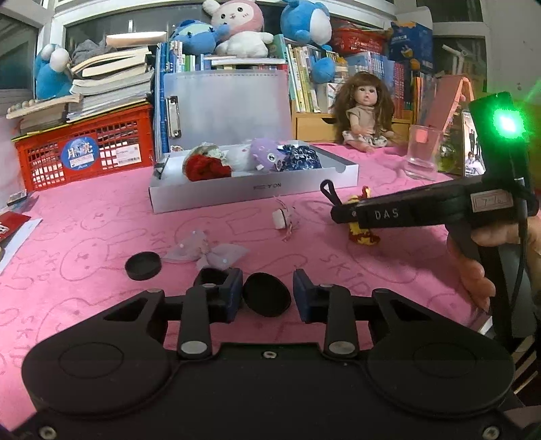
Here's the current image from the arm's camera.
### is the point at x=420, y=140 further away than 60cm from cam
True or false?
false

